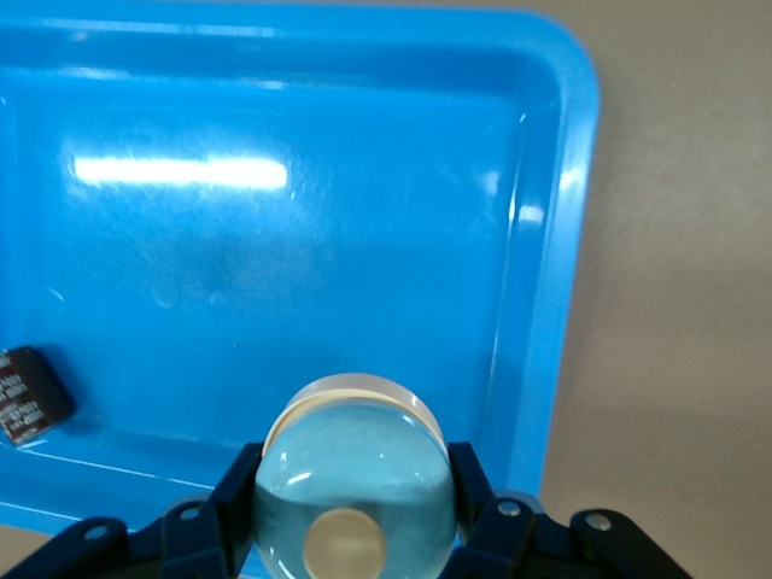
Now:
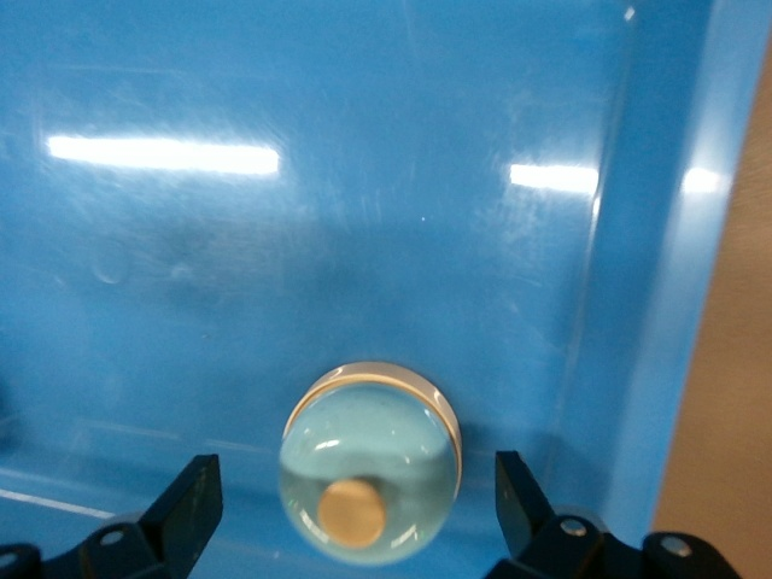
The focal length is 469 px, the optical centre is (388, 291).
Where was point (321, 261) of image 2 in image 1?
[316, 287]
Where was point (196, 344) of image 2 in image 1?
[227, 349]
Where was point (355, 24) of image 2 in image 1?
[334, 122]
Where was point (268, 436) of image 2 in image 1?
hidden
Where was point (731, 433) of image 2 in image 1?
[612, 404]
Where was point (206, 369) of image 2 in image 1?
[235, 367]
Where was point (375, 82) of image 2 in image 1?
[350, 162]
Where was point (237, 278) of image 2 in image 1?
[256, 300]
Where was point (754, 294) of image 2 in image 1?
[621, 305]
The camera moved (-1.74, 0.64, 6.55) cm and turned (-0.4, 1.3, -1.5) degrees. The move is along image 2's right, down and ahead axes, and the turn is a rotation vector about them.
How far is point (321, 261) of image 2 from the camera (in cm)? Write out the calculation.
In image 1: (316, 287)
Lens distortion: small
Without the rotation = (316, 287) rotated by (0.4, -1.3, 1.5) degrees = (305, 282)
Disparity in y = 282 - 261 = 21 px
Pixels from centre = 282 - 291 = -9 px
Depth = (focal length * move down - pixels from centre * move ahead) / disparity = (469 * 0.64 - (-9) * 6.55) / 21 = (300.16 - (-58.95)) / 21 = 359.11 / 21 = 17.1 cm
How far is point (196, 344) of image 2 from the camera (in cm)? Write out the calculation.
In image 1: (227, 349)
Lens distortion: small
Without the rotation = (227, 349) rotated by (0.4, -1.3, 1.5) degrees = (214, 342)
Disparity in x = 214 - 196 = 18 px
Pixels from centre = 214 - 388 = -174 px
Depth = (focal length * move right - pixels from centre * move ahead) / disparity = (469 * (-1.74) - (-174) * 6.55) / 18 = (-816.06 - (-1139.7)) / 18 = 323.64 / 18 = 18.0 cm
